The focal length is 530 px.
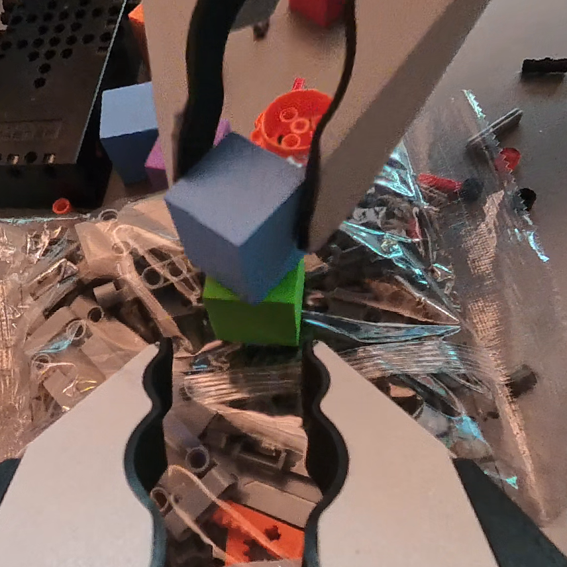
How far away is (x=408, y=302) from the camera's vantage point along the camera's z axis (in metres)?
0.17

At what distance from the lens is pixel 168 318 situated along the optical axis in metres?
0.17

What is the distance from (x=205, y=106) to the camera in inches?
5.17

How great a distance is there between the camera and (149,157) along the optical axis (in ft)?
0.69

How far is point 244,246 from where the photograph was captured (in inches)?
4.78

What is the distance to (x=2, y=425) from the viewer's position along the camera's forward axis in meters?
0.17

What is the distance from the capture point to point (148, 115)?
221 mm

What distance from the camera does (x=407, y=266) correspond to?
18.2 cm

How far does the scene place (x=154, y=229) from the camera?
0.611 feet
